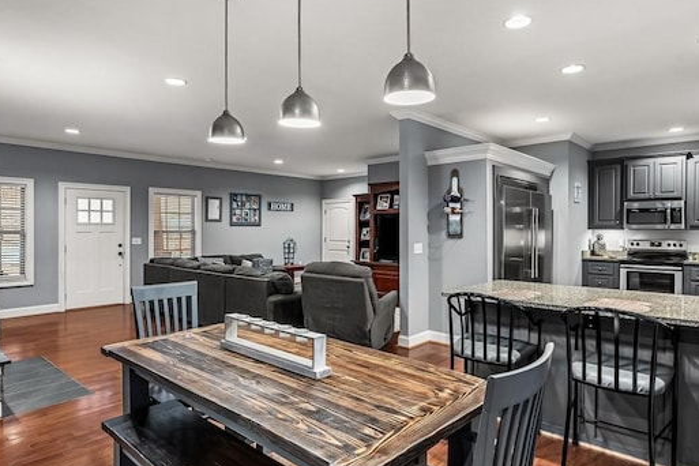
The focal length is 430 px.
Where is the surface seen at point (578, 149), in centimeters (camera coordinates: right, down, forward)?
(326, -119, 609)

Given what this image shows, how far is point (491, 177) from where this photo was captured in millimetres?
4757

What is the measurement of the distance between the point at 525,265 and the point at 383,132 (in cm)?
252

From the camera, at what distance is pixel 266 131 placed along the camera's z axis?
19.4 feet

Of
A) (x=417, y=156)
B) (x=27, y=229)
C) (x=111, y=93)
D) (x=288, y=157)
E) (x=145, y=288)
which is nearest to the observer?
(x=145, y=288)

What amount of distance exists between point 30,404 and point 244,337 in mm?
2315

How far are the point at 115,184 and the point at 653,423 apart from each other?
7710 millimetres

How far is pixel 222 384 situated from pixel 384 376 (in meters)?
0.59

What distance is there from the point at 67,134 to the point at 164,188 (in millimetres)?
2015

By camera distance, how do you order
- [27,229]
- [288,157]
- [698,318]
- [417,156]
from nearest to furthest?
[698,318], [417,156], [27,229], [288,157]

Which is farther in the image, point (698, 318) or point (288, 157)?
point (288, 157)

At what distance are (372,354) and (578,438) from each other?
5.46 feet

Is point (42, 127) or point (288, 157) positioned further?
point (288, 157)

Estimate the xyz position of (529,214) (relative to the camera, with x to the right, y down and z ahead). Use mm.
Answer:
(2197, -226, 5236)

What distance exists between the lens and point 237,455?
174cm

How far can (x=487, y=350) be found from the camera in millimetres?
2594

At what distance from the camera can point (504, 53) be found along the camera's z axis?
3164mm

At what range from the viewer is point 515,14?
2575 mm

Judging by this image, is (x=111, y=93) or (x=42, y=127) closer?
(x=111, y=93)

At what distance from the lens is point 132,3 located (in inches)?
98.5

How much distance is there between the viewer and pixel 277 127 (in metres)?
5.68

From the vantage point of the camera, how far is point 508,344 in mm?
2528

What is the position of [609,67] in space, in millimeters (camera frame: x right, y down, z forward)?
(2083, -1324, 3403)
